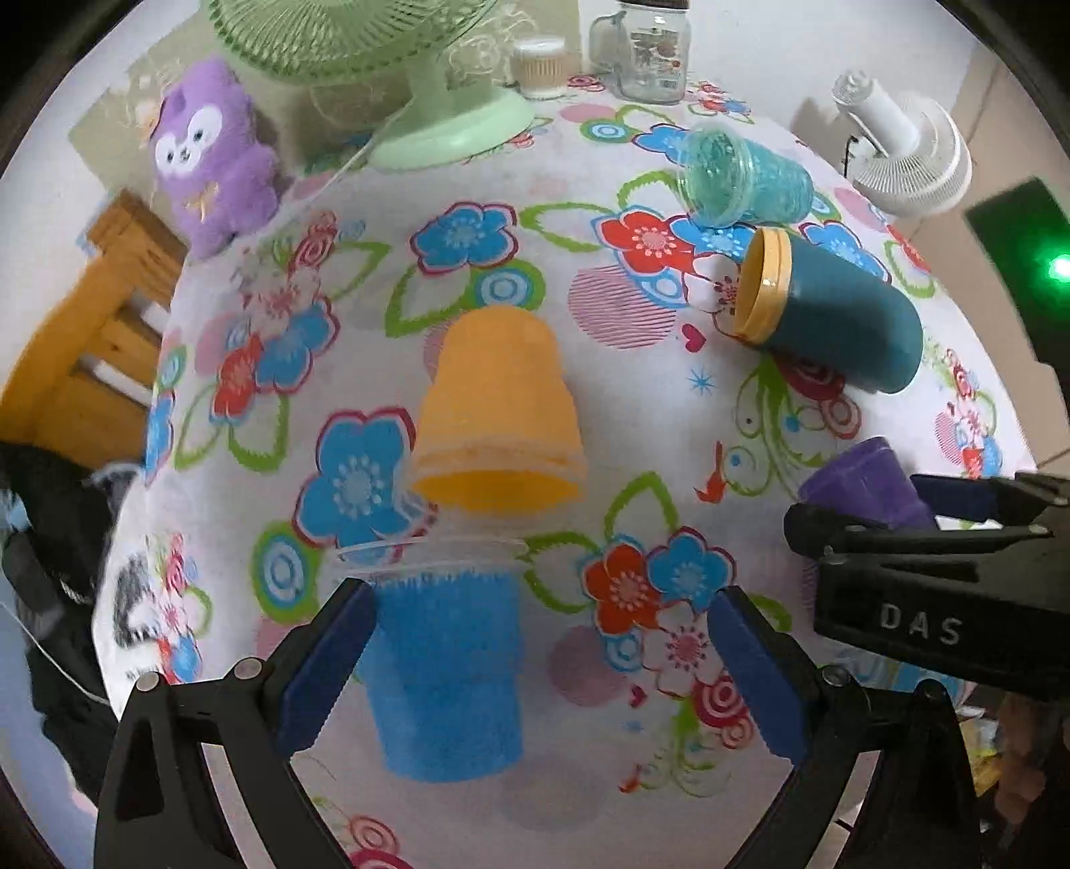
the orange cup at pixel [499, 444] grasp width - 5.7 centimeters
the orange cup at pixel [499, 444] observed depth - 12.1 centimeters
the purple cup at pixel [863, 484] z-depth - 12.2 centimeters
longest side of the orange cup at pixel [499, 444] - 9.0 centimeters
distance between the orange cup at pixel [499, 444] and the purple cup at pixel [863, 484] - 13.7 centimeters
